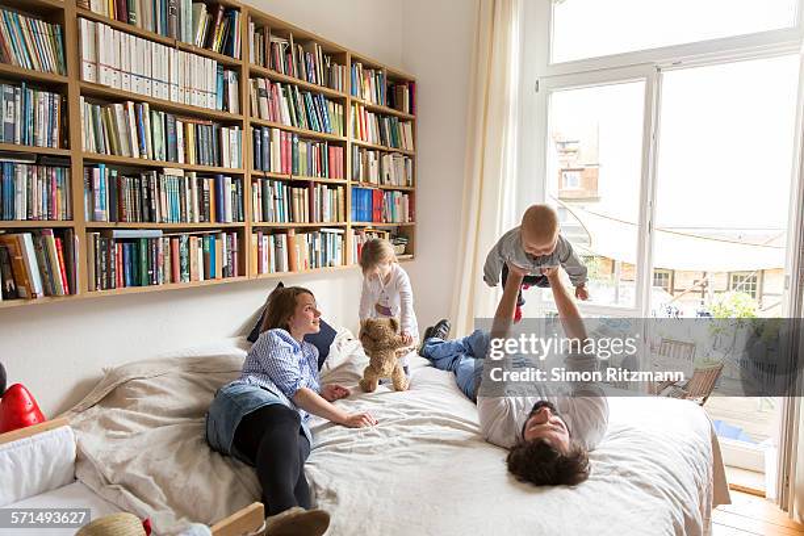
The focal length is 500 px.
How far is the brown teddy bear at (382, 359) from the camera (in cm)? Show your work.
Edge pixels: (372, 318), (372, 392)
True span: about 32.8 cm
Span in the image = 392 - 318 = 74 px
Depth = focal length * true span / span in the image = 500 * 32.8 / 74 = 221.6 cm
